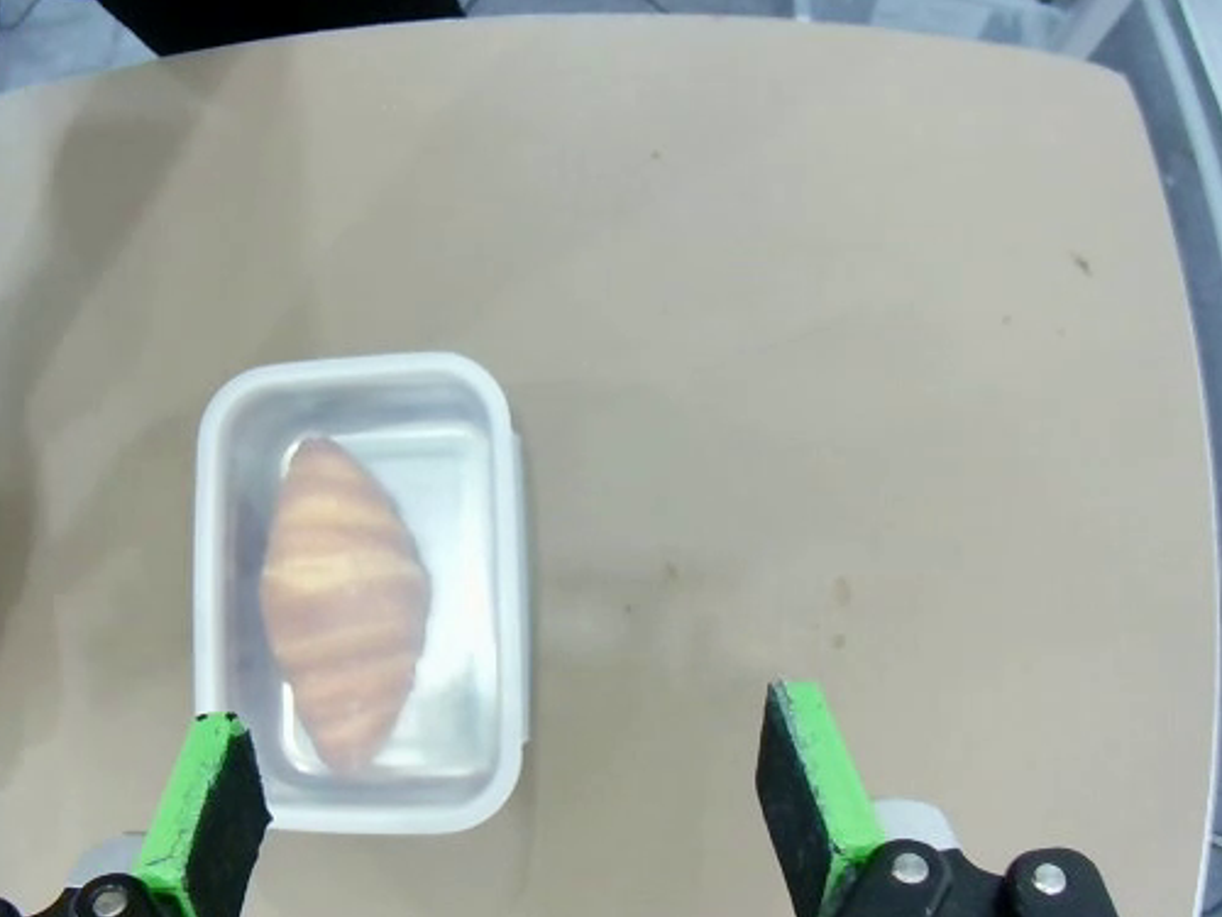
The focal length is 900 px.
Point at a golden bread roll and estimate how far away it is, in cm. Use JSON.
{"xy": [343, 580], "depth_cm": 36.0}
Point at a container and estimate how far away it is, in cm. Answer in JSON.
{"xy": [421, 416], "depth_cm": 40.0}
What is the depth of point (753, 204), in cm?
40.7
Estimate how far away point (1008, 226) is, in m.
0.389
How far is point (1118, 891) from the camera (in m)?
0.339
